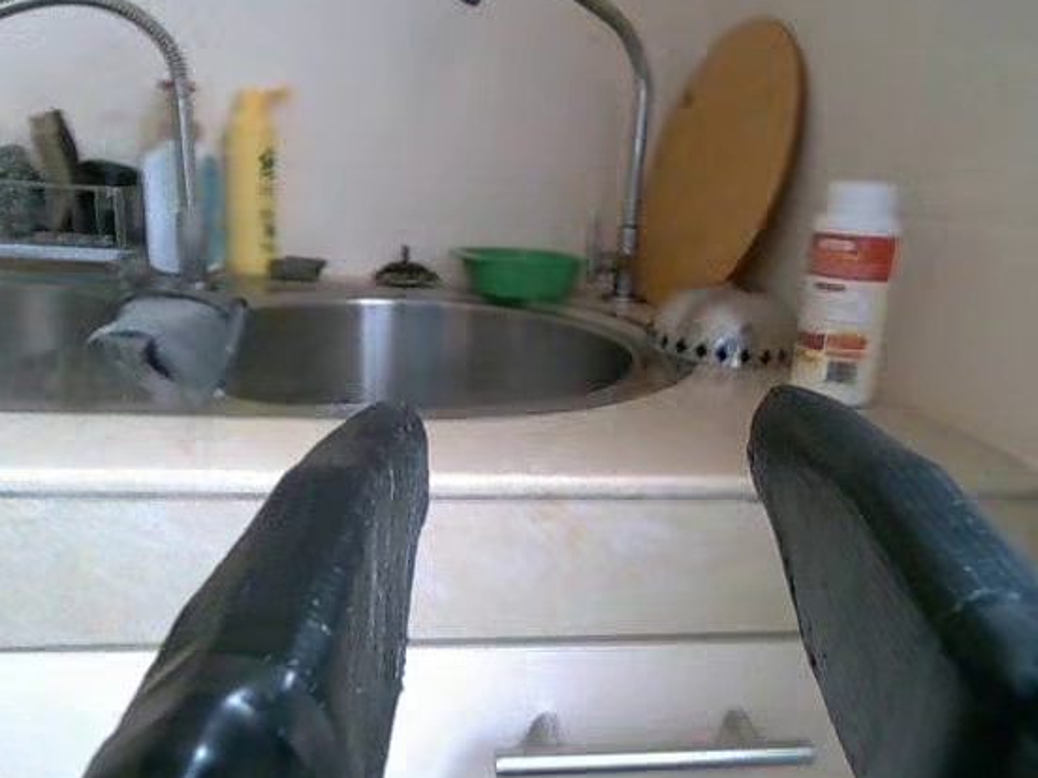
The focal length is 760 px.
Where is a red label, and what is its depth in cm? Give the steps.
Pixel: (854, 256)
Edges: (814, 255), (894, 260)
Size in pixels = sqrt((894 - 814)**2 + (260 - 255)**2) = 80 px
Real size ~ 4.5 cm
Depth = focal length * real size / size in pixels = 760 * 4.5 / 80 = 42.8 cm
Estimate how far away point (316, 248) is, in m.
0.869
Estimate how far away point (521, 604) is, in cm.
34.5
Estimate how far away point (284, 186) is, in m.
0.848
